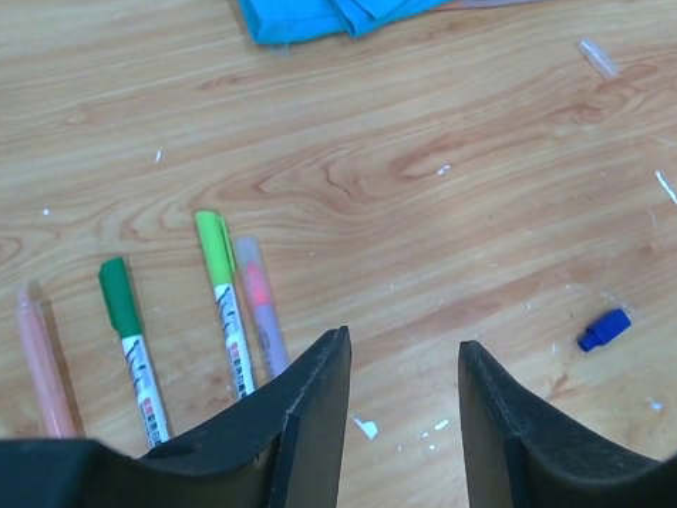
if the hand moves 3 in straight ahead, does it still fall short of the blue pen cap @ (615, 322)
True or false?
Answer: true
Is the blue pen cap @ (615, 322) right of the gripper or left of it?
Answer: right
